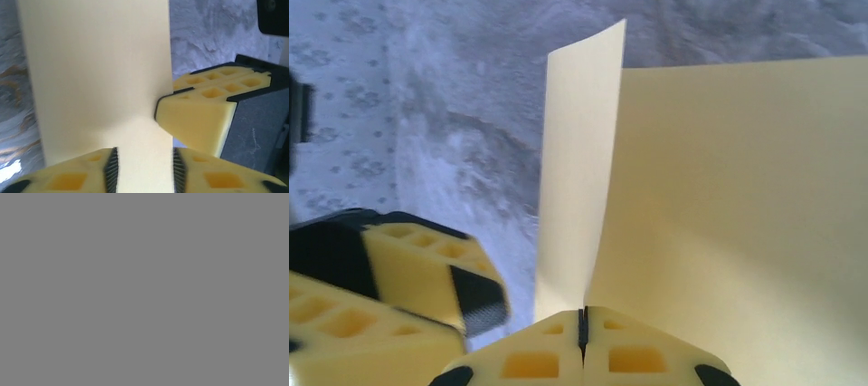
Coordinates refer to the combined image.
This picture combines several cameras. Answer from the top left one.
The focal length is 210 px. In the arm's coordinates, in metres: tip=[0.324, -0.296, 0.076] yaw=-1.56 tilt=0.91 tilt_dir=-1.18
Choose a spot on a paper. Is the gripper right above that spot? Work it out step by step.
Paper: pixel (96, 46)
Where the gripper would land: (102, 141)
Error right in the picture ~ -0.003 m
Error up in the picture ~ 0.049 m
Picture right, in the arm's axes = (cos(yaw), sin(yaw)) = (cos(-1.56), sin(-1.56)) = (0.011, -1.000)
Picture up, in the arm's axes = (-sin(yaw), cos(yaw)) = (1.000, 0.011)
Move = error right * picture right + error up * picture up = -0.003 * (0.011, -1.000) + 0.049 * (1.000, 0.011) = (0.049, 0.004) m
Goal = tip + move = (0.324, -0.296) + (0.049, 0.004) = (0.373, -0.292) m
Distance to move = sqrt(0.049**2 + 0.004**2) = 0.049 m
Lined up (within 0.02 m)? 0.049 >= 0.02, so no
